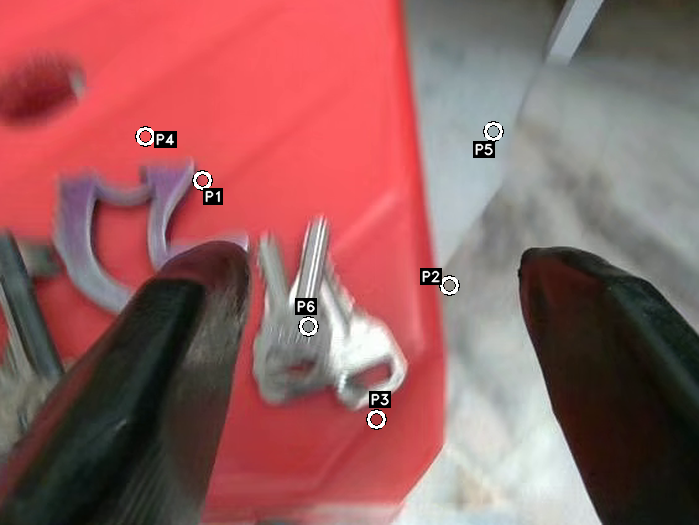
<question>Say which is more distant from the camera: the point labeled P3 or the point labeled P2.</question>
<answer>point labeled P2</answer>
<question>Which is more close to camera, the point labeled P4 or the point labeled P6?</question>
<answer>point labeled P6</answer>
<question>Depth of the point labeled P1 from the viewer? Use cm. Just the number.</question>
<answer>14.6</answer>
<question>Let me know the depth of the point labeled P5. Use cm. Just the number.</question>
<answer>74.0</answer>
